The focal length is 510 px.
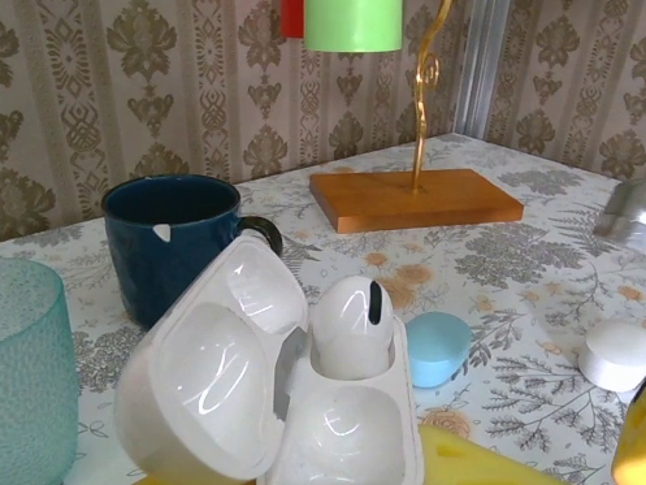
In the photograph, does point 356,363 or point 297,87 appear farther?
point 297,87

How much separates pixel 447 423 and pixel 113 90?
422 millimetres

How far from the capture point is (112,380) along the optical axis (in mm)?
307

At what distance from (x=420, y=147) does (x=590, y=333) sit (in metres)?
0.28

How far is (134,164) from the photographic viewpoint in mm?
532

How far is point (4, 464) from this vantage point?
209 millimetres

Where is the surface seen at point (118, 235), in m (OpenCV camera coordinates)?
(-0.126, -0.004, 0.315)

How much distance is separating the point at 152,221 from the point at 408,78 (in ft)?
1.74

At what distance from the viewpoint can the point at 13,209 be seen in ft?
1.54

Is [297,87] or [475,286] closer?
[475,286]

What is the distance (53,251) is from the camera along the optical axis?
0.45 metres

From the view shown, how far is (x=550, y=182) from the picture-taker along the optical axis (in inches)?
26.34

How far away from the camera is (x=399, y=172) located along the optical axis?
24.51 inches

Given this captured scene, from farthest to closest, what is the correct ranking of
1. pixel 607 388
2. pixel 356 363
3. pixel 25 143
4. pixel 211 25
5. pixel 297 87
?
pixel 297 87 → pixel 211 25 → pixel 25 143 → pixel 607 388 → pixel 356 363

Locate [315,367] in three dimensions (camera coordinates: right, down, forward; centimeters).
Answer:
(-0.1, 1.9, 7.8)

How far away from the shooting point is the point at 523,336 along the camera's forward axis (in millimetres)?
364

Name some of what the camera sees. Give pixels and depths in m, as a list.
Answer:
- light blue cap (438, 347): 0.308 m
- white cap (620, 354): 0.310 m
- dark blue mug (178, 243): 0.312 m
- white charging case (341, 477): 0.061 m

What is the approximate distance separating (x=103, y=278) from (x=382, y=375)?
38.2cm
